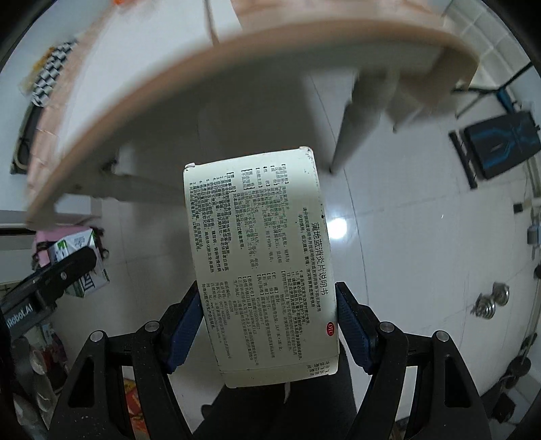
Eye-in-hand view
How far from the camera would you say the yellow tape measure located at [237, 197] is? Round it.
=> Not in frame
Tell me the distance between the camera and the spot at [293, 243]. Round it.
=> Approximately 4 inches
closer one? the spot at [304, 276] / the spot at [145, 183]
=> The spot at [304, 276]
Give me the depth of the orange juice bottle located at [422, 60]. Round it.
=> No orange juice bottle in view
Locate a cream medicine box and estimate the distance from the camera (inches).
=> [260, 264], 4 inches
